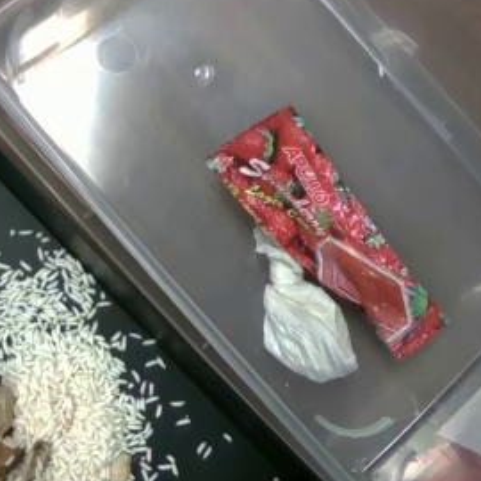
camera range to the red snack wrapper (cm): 28.1
length estimate for the red snack wrapper (cm): 13.4
